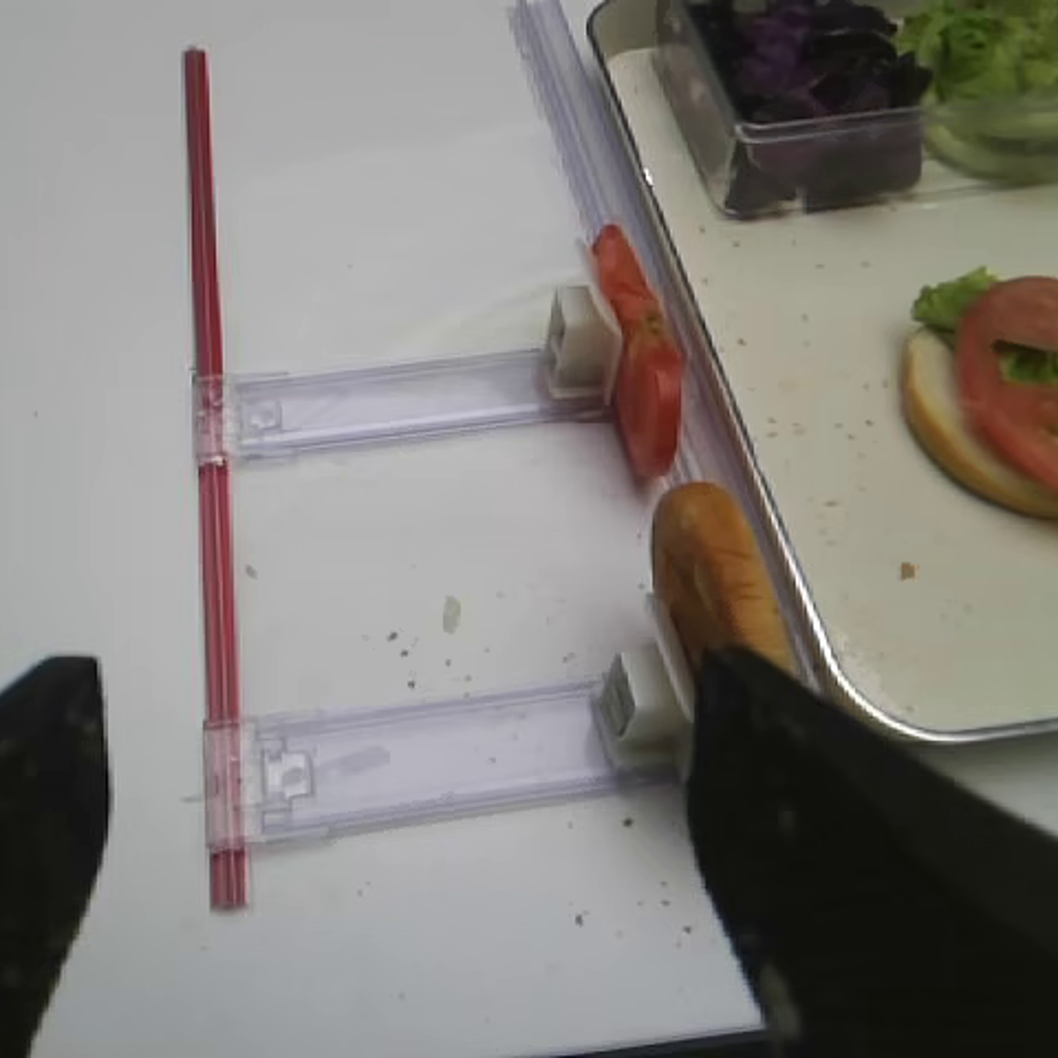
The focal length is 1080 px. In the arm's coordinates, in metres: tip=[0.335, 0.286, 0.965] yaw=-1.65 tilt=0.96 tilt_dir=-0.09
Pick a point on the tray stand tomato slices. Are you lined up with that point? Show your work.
Tray stand tomato slices: at (640, 362)
Where the gripper would land if lowered vertically: (390, 1003)
Offset right in the picture ~ 0.085 m
Offset up in the picture ~ 0.184 m
Picture right, in the arm's axes = (cos(yaw), sin(yaw)) = (cos(-1.65), sin(-1.65)) = (-0.079, -0.997)
Picture up, in the arm's axes = (-sin(yaw), cos(yaw)) = (0.997, -0.079)
Move = offset right * picture right + offset up * picture up = 0.085 * (-0.079, -0.997) + 0.184 * (0.997, -0.079) = (0.177, -0.099) m
New position = tip + move = (0.335, 0.286) + (0.177, -0.099) = (0.512, 0.187) m
Length of the move = sqrt(0.177**2 + (-0.099)**2) = 0.203 m
Lined up (within 0.02 m)? 0.203 >= 0.02, so no
